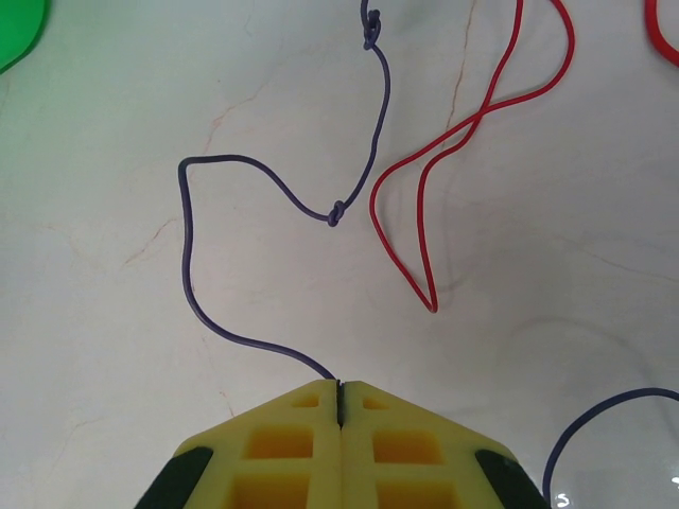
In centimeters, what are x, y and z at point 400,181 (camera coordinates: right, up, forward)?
(2.3, 2.7, 15.4)

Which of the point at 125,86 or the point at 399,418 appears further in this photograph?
the point at 125,86

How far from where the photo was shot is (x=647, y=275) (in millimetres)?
123

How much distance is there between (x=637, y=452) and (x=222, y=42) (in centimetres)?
22.0

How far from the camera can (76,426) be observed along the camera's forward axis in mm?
212

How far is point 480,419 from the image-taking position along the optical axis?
13.9 cm

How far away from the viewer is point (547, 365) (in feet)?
0.432

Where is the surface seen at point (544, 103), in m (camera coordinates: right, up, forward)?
(0.068, 0.050, 0.136)

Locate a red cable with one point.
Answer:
(421,202)

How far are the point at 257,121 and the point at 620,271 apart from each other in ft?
0.480

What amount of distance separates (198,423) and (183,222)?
9.1cm

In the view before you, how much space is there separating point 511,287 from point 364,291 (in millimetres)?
51

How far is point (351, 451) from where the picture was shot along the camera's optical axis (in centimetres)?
6.4

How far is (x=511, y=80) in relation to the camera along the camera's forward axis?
141 mm

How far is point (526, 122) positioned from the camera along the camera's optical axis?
13.8cm

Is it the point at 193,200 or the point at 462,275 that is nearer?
the point at 462,275

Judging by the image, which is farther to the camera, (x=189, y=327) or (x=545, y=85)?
(x=189, y=327)

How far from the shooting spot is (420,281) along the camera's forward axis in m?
0.149
